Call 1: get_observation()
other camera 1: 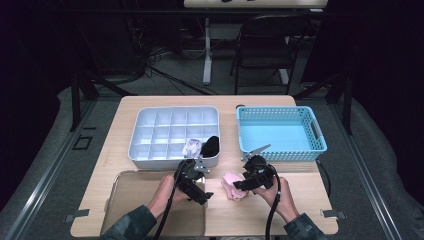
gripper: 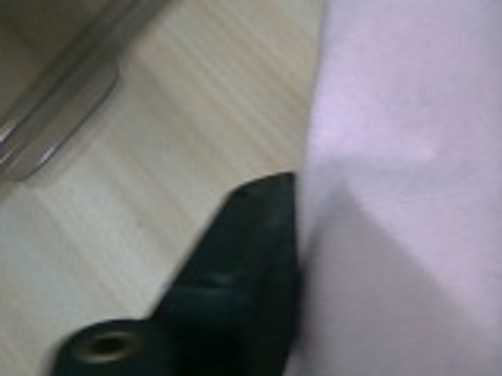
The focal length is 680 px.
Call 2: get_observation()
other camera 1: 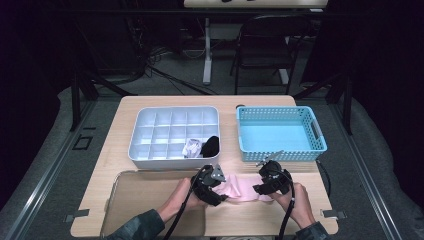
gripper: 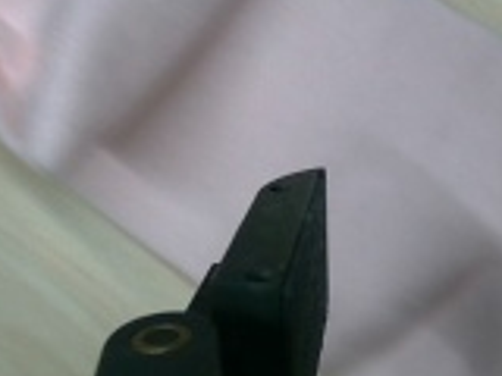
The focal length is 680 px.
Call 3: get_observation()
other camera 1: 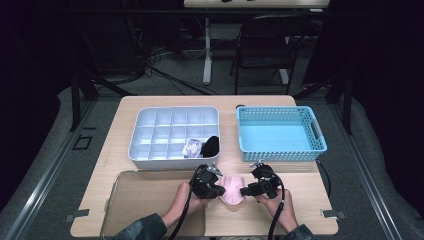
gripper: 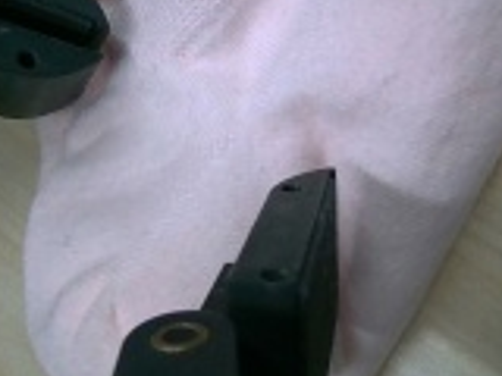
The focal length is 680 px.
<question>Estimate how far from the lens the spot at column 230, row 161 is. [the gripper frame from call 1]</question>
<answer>0.180 metres</answer>
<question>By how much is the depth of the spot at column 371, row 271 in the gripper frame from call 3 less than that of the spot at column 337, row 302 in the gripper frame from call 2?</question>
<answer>0.046 metres</answer>
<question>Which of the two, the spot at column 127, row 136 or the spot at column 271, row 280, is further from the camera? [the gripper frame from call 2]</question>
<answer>the spot at column 127, row 136</answer>
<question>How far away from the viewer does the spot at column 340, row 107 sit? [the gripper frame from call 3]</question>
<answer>0.090 metres</answer>
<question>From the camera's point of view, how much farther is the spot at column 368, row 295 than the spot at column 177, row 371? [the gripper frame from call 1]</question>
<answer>0.020 metres</answer>
